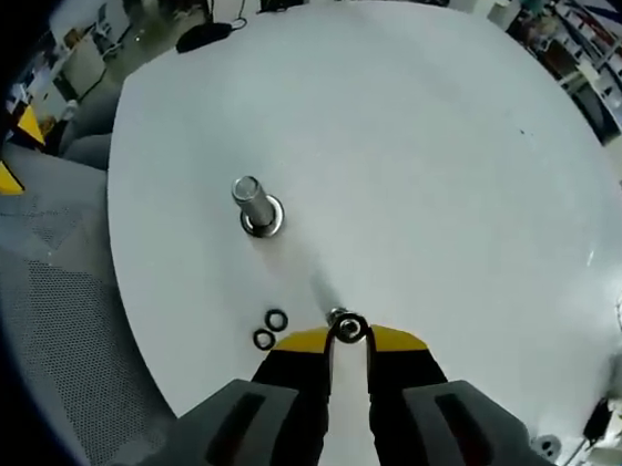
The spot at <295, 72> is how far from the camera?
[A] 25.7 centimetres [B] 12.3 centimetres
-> A
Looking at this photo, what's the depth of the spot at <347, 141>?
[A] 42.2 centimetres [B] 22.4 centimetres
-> B
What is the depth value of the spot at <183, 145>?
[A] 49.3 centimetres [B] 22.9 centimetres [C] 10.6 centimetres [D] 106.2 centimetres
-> B
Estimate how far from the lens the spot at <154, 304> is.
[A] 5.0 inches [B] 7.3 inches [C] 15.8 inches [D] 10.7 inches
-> B
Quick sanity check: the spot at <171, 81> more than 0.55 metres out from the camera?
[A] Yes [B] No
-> B
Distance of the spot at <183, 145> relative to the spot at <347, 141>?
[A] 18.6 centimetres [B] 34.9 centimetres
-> A
